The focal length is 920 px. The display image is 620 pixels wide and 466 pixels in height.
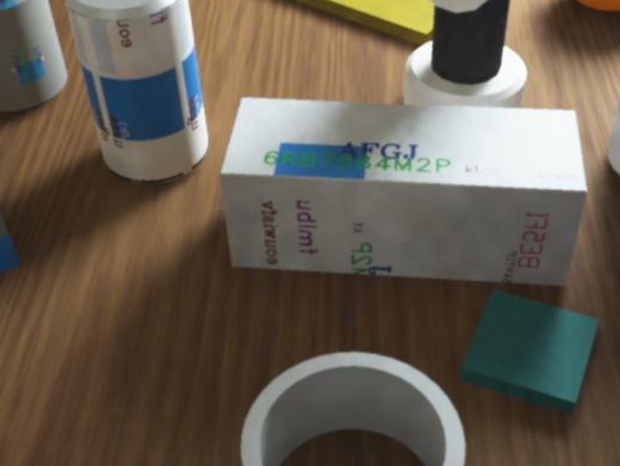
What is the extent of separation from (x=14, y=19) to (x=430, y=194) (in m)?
0.296

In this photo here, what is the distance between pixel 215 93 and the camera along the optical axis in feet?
2.083

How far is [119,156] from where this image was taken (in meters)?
0.552

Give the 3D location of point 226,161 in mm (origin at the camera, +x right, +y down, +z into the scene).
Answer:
(-43, -37, 474)

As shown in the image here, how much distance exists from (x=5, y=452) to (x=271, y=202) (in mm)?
177

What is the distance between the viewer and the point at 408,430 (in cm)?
41.7

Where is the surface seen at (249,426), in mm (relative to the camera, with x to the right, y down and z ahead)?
(-25, 80, 381)

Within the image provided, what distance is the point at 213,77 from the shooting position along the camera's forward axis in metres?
0.650

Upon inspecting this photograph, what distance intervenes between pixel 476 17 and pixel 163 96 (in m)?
0.188

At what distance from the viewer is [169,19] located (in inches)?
19.56

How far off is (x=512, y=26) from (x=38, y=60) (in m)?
0.341

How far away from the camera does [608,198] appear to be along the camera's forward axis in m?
0.544

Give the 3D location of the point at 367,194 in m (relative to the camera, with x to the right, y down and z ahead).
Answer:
(0.029, -0.020, 0.465)

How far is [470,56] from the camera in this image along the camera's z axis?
55.8 cm

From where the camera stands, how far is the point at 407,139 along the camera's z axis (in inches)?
18.93

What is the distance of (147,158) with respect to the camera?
1.799 ft
